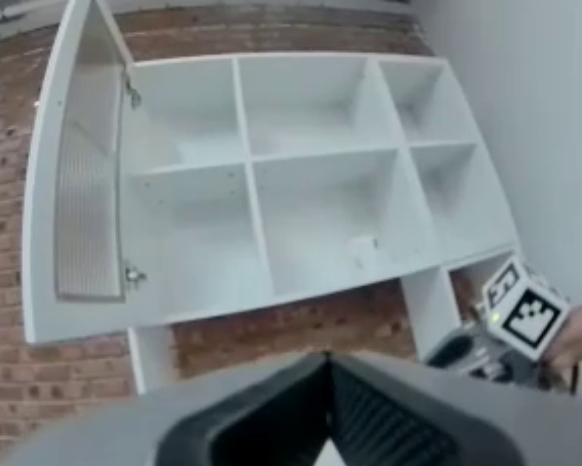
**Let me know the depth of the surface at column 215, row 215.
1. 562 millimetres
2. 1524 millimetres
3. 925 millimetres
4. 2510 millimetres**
3

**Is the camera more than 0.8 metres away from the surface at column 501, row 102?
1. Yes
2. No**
1

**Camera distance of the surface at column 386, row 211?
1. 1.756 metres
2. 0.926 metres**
2

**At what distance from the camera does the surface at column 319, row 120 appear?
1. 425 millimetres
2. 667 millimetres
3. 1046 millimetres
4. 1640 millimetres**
3

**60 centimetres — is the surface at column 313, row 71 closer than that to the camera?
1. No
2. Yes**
1

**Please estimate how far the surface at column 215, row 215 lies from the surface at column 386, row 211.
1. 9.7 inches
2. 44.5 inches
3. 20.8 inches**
3

